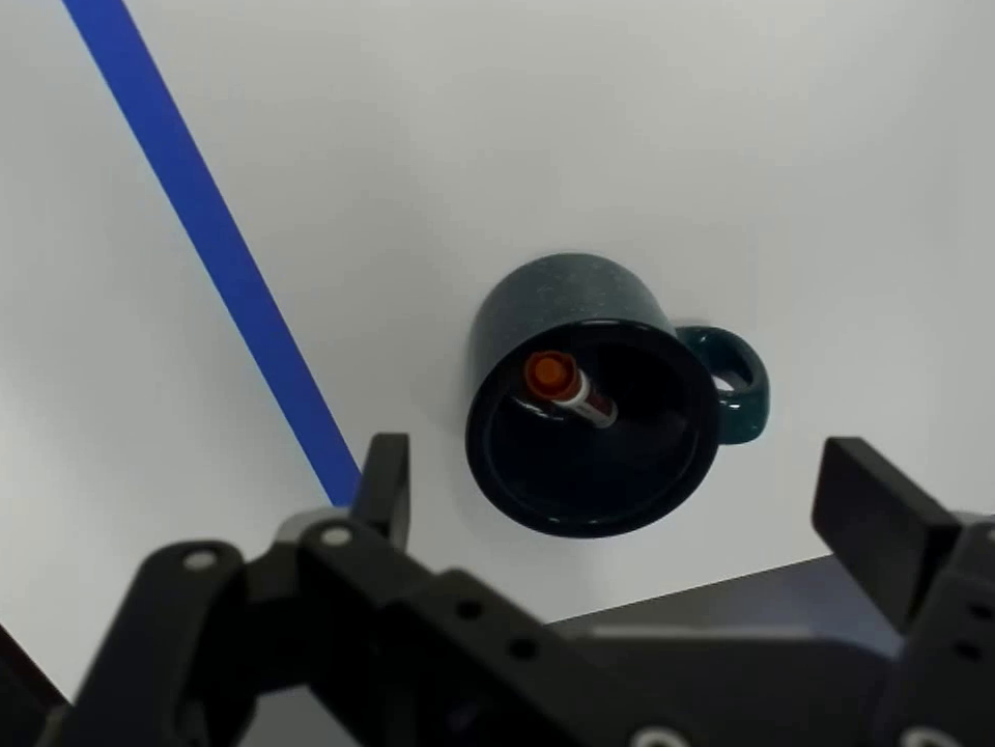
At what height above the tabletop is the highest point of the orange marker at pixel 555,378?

108 millimetres

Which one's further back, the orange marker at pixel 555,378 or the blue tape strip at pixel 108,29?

the blue tape strip

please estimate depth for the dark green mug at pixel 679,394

306 millimetres

